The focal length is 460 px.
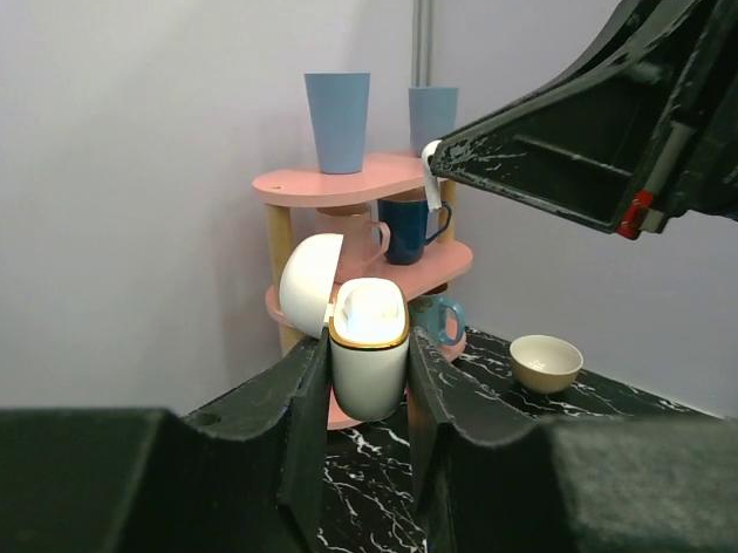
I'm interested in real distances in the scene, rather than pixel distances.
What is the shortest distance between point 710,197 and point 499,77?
70.7 centimetres

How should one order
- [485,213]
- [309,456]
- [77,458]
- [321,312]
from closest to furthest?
1. [77,458]
2. [309,456]
3. [321,312]
4. [485,213]

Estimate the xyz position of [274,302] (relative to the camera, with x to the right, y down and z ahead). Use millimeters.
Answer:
(-130, 37, 633)

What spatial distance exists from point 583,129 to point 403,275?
540 millimetres

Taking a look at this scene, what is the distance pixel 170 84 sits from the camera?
1.879ft

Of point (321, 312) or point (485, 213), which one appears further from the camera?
point (485, 213)

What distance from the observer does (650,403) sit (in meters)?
0.724

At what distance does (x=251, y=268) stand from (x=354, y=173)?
0.241 m

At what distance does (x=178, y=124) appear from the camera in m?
0.593

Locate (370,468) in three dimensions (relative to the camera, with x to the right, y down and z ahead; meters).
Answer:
(0.002, 0.260, 0.616)

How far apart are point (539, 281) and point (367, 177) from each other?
0.456 m

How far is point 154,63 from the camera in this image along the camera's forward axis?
21.74 inches

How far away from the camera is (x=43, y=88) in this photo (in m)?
0.476

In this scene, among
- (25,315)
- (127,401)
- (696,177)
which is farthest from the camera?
(127,401)

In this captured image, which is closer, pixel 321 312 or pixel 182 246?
pixel 321 312

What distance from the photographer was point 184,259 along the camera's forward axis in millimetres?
649

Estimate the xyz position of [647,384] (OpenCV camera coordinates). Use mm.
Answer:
(476, 186, 769)

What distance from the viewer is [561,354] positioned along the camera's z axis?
0.770 metres

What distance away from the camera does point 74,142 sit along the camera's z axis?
20.04 inches

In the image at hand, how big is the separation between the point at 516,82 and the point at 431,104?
215 millimetres

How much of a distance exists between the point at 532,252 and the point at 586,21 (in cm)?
39.4

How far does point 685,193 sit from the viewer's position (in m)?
0.181
